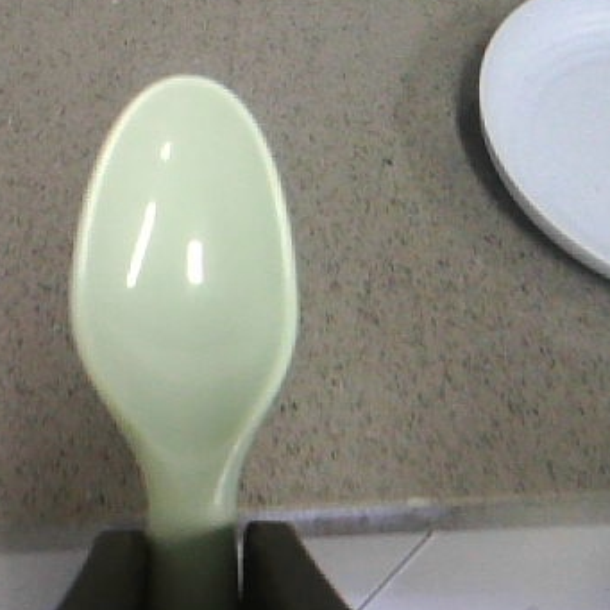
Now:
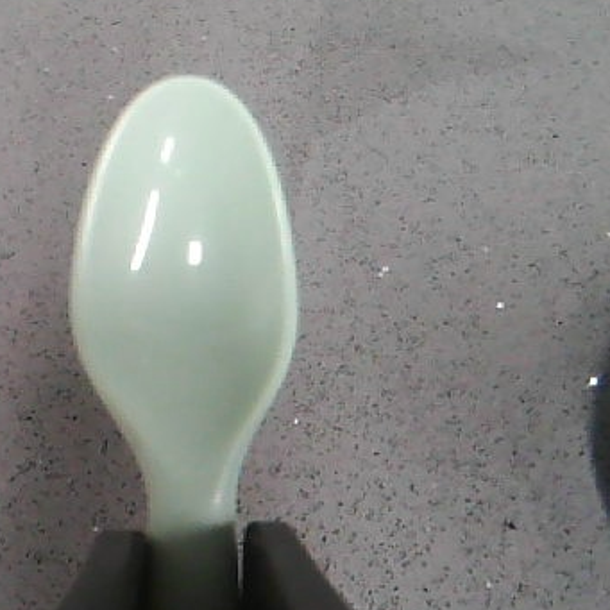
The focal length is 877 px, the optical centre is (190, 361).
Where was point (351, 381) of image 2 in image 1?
[263, 68]
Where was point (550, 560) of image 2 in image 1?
[416, 182]
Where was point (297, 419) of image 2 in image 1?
hidden
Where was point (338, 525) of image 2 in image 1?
hidden
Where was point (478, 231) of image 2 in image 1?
out of view
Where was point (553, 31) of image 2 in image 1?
out of view
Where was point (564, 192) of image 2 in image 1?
out of view
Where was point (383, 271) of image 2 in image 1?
out of view
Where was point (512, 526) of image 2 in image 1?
[388, 161]
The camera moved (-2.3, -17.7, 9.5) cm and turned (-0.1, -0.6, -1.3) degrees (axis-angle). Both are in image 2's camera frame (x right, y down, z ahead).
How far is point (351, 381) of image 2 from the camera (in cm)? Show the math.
Match in image 1: (263, 68)
Lens distortion: small
Corrected for the turn = (263, 68) rotated by (0.1, 0.6, 1.3) degrees = (279, 68)
Parallax in y = 68 - 381 = -313 px
Pixels from centre = 68 - 361 = -293 px
Depth = (focal length × move down - pixels from centre × move ahead) / parallax = (877 × (-17.7) - (-293) × 9.5) / (-313) = (-15522.9 - (-2783.5)) / (-313) = -12739.4 / (-313) = 40.7 cm
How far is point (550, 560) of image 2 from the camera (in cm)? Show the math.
Match in image 1: (416, 182)
Lens distortion: small
Corrected for the turn = (416, 182) rotated by (0.1, 0.6, 1.3) degrees = (430, 185)
Parallax in y = 185 - 560 = -375 px
Pixels from centre = 185 - 361 = -176 px
Depth = (focal length × move down - pixels from centre × move ahead) / parallax = (877 × (-17.7) - (-176) × 9.5) / (-375) = (-15522.9 - (-1672)) / (-375) = -13850.9 / (-375) = 36.9 cm
